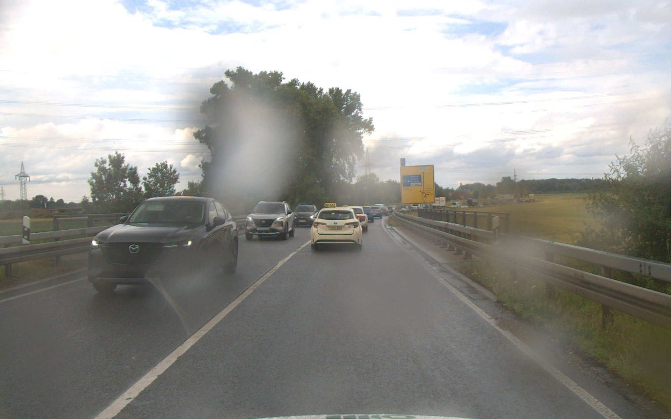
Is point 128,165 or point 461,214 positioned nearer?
point 461,214

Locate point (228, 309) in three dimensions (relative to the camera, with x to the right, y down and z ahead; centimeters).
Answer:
(-170, 149, 853)

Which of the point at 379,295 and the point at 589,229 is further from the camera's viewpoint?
the point at 589,229

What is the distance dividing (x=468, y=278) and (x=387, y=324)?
5.32 metres

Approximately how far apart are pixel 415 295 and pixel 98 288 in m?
5.93

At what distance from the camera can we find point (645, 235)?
9213 mm

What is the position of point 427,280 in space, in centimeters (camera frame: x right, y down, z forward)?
(178, 145, 1157)

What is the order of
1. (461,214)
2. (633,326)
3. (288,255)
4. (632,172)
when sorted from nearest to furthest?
(633,326), (632,172), (288,255), (461,214)

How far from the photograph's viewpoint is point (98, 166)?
62.9 metres

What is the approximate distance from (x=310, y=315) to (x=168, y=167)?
2784 inches

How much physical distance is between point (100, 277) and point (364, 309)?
6.71 meters

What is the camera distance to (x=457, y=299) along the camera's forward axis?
9339mm

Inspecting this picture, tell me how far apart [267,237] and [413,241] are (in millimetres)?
7389

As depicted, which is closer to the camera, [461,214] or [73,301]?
[73,301]

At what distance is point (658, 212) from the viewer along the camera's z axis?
8661 millimetres

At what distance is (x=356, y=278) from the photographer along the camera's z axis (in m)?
12.1

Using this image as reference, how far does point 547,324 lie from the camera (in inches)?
285

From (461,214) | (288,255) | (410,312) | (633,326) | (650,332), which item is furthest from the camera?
(461,214)

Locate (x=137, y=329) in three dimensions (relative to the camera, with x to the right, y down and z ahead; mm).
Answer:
(-2577, 1496, 7154)

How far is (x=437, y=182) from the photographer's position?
68.5m

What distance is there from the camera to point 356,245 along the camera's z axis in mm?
19103

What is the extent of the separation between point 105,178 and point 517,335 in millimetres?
63943

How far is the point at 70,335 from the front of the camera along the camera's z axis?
6852 millimetres
